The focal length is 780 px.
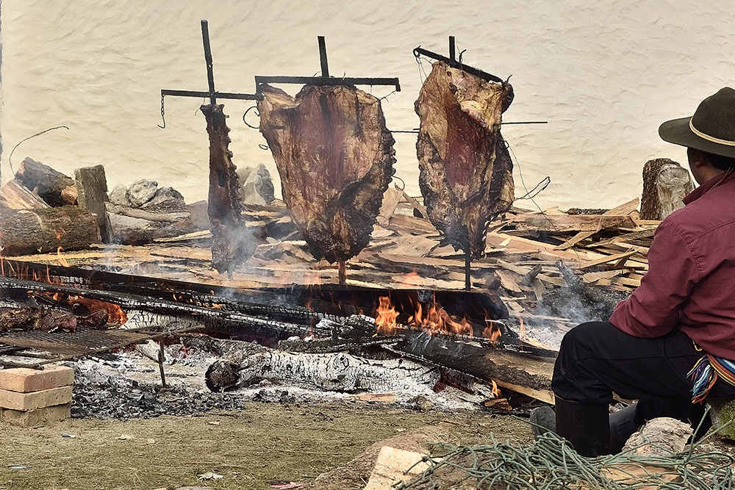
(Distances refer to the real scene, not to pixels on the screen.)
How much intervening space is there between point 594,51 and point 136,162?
414 centimetres

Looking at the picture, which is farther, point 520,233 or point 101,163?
point 101,163

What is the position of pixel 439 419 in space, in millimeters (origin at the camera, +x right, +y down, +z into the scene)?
(538, 1299, 5828)

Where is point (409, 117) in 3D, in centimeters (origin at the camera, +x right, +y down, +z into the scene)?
(34, -103, 631)

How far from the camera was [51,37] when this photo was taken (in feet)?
24.6

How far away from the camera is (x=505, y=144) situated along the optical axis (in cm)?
605

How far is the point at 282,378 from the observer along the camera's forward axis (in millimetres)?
6570

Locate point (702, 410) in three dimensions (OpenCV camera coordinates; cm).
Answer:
(167, 82, 390)

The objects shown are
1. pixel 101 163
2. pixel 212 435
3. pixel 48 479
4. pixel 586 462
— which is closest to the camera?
pixel 586 462

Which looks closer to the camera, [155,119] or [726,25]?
[726,25]

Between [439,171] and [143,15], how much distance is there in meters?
3.18

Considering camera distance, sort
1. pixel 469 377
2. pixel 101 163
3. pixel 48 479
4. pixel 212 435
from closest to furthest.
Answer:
1. pixel 48 479
2. pixel 212 435
3. pixel 469 377
4. pixel 101 163

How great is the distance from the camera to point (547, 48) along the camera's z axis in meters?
5.95

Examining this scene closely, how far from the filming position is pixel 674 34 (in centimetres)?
575

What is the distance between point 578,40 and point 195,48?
10.8 feet

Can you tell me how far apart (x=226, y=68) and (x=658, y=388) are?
4.75m

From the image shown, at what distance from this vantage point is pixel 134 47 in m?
7.20

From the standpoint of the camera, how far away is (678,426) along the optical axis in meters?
3.85

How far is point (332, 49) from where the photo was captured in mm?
6508

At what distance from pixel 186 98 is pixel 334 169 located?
5.34 feet

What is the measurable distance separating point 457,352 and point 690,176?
220 centimetres

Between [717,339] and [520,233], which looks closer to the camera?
[717,339]

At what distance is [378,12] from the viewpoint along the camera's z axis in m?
6.43
